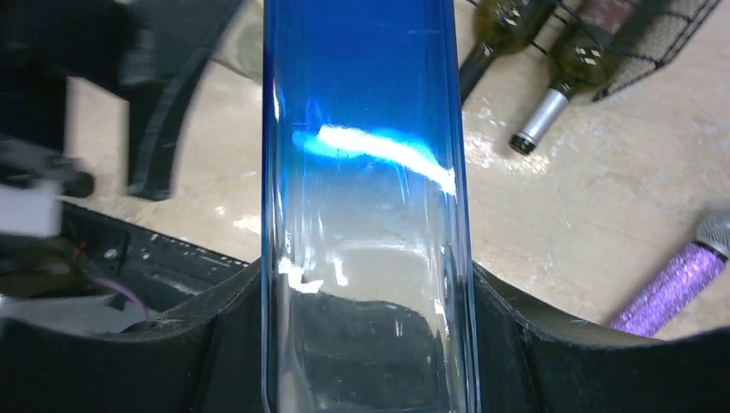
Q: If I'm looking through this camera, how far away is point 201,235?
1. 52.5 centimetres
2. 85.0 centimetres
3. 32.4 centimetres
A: 1. 52.5 centimetres
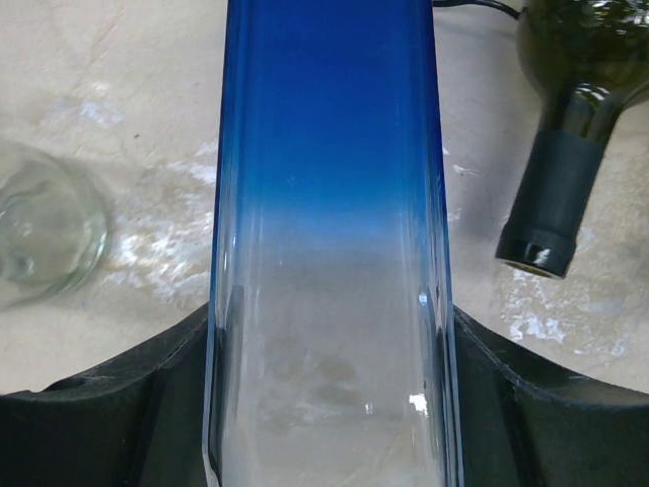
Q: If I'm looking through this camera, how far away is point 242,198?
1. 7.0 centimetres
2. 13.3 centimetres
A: 2. 13.3 centimetres
